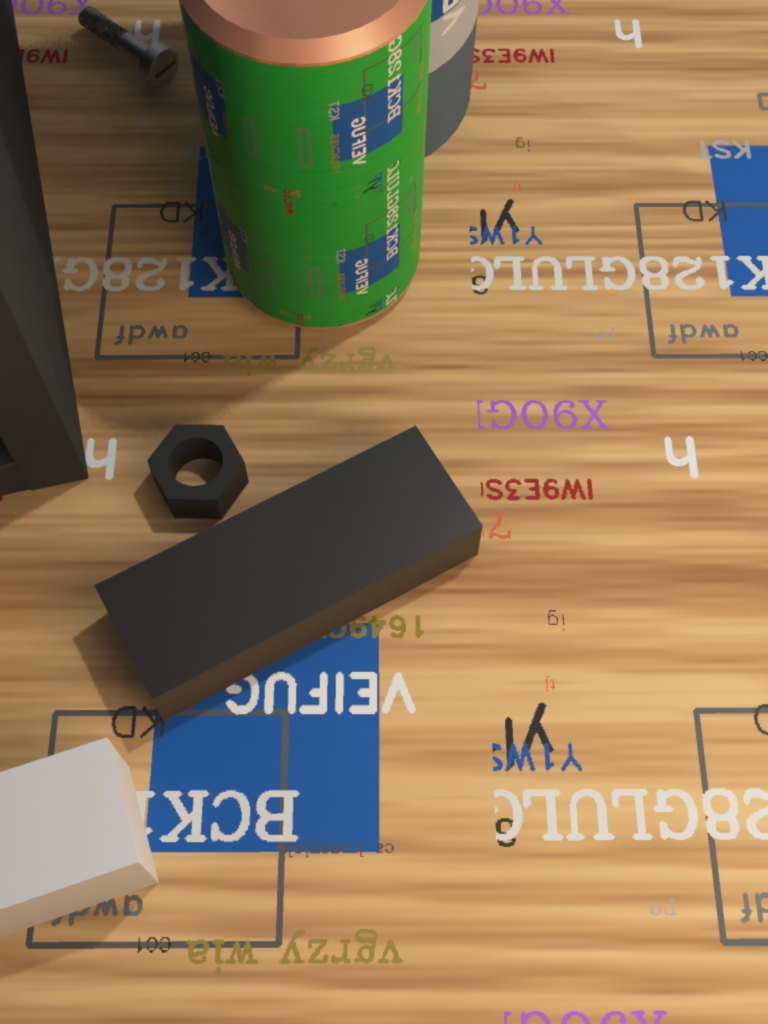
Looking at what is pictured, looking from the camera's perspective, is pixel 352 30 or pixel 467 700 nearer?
pixel 352 30

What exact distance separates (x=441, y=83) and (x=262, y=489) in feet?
0.500

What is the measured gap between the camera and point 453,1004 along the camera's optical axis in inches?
12.47

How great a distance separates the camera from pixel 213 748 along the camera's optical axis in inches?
13.62

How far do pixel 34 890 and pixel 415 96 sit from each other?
8.99 inches

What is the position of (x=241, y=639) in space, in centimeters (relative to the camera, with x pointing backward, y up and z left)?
(-33.8, -3.5, 3.9)

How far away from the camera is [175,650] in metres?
0.337

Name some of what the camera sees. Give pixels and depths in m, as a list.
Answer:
- bolt (148,57): 0.442 m
- nut (187,450): 0.379 m

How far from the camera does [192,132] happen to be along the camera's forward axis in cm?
44.5

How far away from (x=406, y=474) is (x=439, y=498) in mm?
12

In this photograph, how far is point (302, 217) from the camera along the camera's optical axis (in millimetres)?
352

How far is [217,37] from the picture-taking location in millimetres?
303

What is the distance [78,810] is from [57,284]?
18.9cm

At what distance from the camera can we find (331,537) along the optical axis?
35.2 cm

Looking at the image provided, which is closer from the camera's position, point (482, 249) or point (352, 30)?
point (352, 30)

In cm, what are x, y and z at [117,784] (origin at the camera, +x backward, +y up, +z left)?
(-31.0, -6.9, 6.8)

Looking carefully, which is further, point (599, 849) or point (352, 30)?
point (599, 849)

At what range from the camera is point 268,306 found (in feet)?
1.310
